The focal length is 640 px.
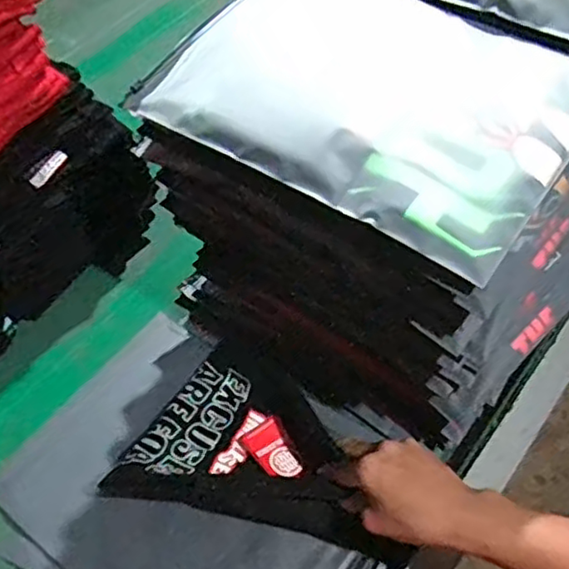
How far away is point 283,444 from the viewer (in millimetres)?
644

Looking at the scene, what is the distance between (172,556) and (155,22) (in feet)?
3.158

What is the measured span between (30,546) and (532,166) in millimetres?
573

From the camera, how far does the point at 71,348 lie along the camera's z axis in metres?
0.786

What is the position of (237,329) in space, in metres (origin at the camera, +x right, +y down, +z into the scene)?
(-0.053, 0.051, 0.726)

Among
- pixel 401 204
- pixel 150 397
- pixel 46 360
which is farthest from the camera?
pixel 46 360

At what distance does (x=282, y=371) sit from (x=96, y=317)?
26.5 cm

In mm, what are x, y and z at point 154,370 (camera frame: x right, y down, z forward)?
(-148, 99, 734)

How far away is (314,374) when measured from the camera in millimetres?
690

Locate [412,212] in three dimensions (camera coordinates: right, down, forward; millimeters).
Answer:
(90, -51, 453)

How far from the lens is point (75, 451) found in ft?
2.266

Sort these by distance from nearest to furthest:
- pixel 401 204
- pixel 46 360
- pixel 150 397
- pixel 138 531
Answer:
pixel 401 204
pixel 138 531
pixel 150 397
pixel 46 360

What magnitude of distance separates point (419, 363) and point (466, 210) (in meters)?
0.173

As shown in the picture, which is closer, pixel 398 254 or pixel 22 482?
pixel 398 254

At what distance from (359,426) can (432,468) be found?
158 millimetres

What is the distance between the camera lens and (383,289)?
51.9 centimetres

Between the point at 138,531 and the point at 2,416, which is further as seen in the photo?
the point at 2,416

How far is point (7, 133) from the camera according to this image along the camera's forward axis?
2.207 ft

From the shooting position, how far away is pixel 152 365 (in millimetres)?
741

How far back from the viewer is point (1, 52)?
0.628 metres

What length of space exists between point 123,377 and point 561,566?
49.6cm

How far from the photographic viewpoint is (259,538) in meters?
0.631

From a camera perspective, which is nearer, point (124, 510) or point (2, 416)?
point (124, 510)
